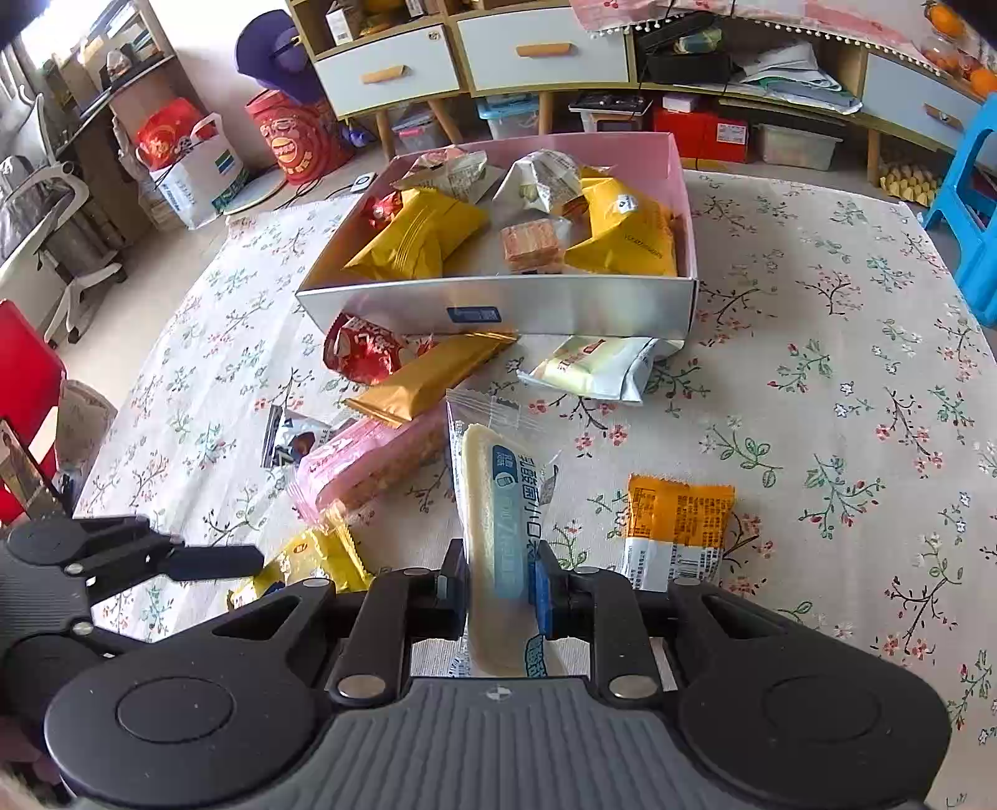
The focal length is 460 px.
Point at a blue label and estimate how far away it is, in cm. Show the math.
Position in the image: (458, 313)
Edges: (448, 314), (500, 314)
Span in pixels = 500 - 448 = 52 px
Actual span ≈ 3.1 cm
Depth = focal length · actual span / span in pixels = 460 · 3.1 / 52 = 27.4 cm
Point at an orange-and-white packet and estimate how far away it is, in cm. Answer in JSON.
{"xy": [677, 524], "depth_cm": 18.8}
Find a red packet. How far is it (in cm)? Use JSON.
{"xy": [365, 352], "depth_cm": 26.4}
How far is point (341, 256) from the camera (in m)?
0.32
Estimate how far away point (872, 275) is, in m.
0.25
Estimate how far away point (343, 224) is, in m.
0.32
